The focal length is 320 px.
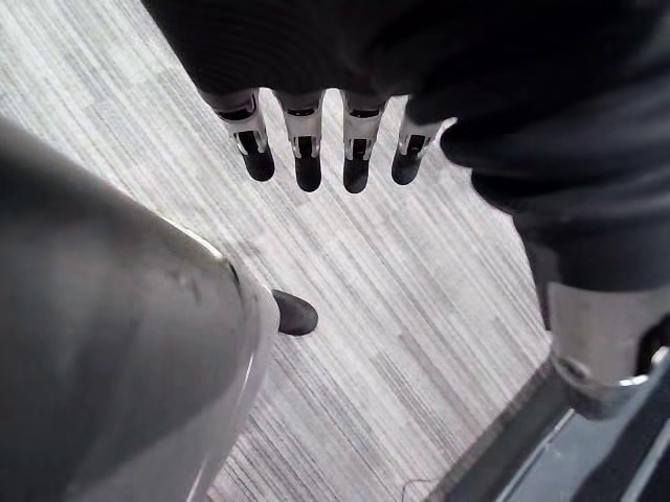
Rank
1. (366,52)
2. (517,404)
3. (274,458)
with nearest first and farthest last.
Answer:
(366,52) → (274,458) → (517,404)

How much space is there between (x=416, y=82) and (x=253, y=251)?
1.678 ft

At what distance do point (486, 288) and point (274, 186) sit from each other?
0.458 meters

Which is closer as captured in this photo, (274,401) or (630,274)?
(630,274)

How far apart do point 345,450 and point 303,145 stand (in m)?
0.524

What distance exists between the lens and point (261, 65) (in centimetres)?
7.6

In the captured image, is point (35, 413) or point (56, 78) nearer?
point (35, 413)

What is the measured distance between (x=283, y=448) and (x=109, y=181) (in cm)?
50.5

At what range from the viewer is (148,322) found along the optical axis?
114mm

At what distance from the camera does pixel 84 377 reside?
8.9 centimetres

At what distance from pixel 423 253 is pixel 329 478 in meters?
0.419

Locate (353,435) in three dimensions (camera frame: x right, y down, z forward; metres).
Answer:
(0.015, 0.293, 0.530)

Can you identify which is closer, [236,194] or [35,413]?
[35,413]

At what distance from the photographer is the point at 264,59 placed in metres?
0.073

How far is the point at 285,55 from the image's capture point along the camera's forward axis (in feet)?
0.232

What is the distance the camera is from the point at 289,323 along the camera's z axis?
1.634 ft

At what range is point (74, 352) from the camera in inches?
3.40

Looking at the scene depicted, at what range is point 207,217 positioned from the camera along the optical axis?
1.755 feet

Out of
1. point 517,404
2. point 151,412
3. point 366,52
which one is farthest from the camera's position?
point 517,404

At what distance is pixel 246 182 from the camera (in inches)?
22.01

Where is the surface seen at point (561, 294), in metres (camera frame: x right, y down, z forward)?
(0.051, 0.008, 0.075)

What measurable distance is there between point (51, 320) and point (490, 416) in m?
0.685

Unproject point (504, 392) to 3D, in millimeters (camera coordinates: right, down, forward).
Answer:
(309, 257, 615)
